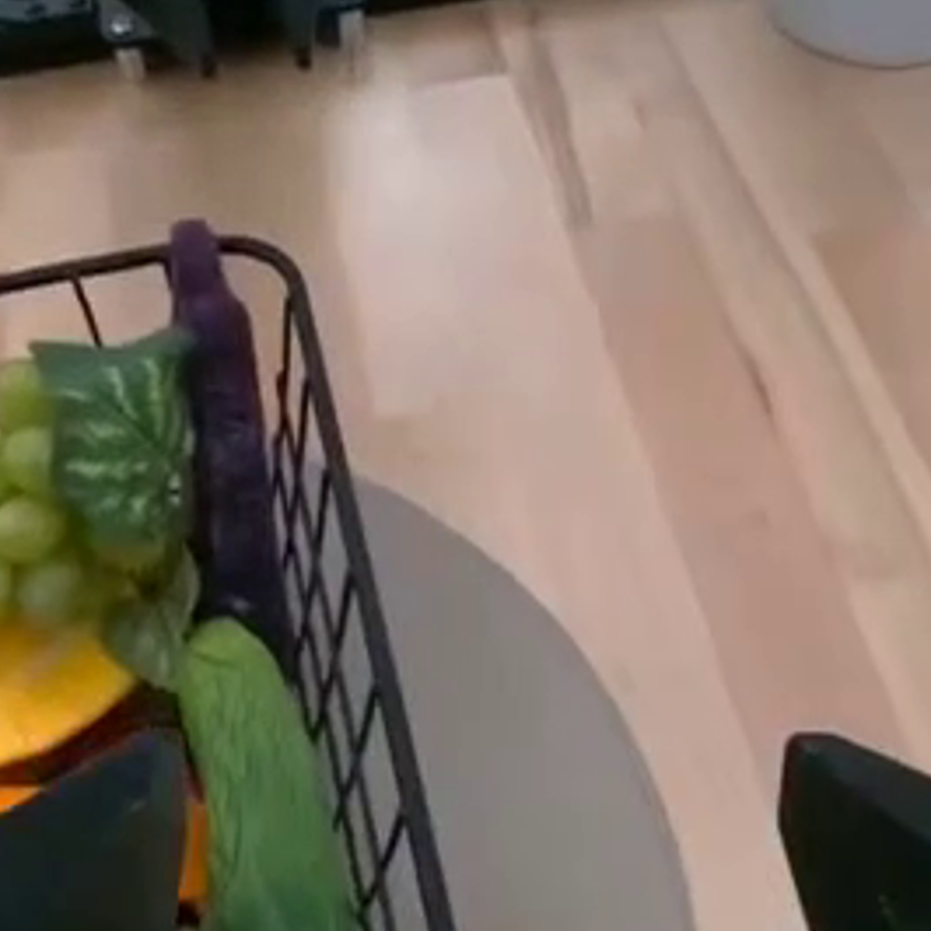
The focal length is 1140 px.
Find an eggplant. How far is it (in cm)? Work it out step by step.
Position in the image: (229, 425)
Edge pixels: (195, 223), (246, 619)
Apparent span = √((246 - 195)² + (619 - 223)²) = 399 px
Real span ≈ 10.6 cm
Depth = focal length · real span / apparent span = 1140 · 10.6 / 399 = 30.3 cm
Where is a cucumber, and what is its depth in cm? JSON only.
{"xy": [274, 890], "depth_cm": 26.1}
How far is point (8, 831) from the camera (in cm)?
8.2
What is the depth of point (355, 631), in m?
0.361
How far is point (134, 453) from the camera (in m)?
0.291
